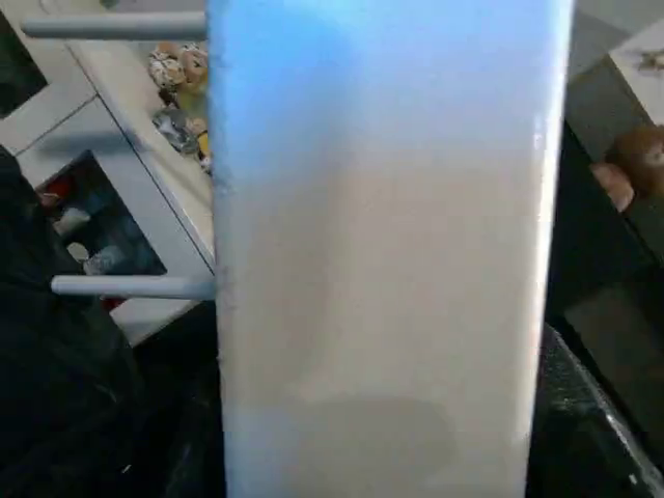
- Report the depth value at point (50, 45).
- 69.1cm
